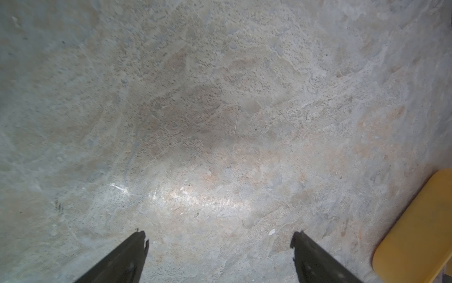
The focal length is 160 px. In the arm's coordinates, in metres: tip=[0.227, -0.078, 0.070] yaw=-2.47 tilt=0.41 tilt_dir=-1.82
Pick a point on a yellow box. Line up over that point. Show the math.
Yellow box: pixel (402, 265)
Spot straight below the gripper: (199, 191)
Error right in the image ~ 0.306 m
Error up in the image ~ -0.150 m
Image right, in the arm's axes = (cos(yaw), sin(yaw)) = (cos(-2.47), sin(-2.47)) = (-0.783, -0.622)
Image up, in the arm's axes = (-sin(yaw), cos(yaw)) = (0.622, -0.783)
Move = error right * image right + error up * image up = 0.306 * (-0.783, -0.622) + (-0.150) * (0.622, -0.783) = (-0.333, -0.073) m
Target = tip + move = (0.227, -0.078) + (-0.333, -0.073) = (-0.106, -0.151) m
Distance to move = sqrt((-0.333)**2 + (-0.073)**2) = 0.341 m
Lined up to begin with (within 0.02 m)? 0.341 >= 0.02, so no
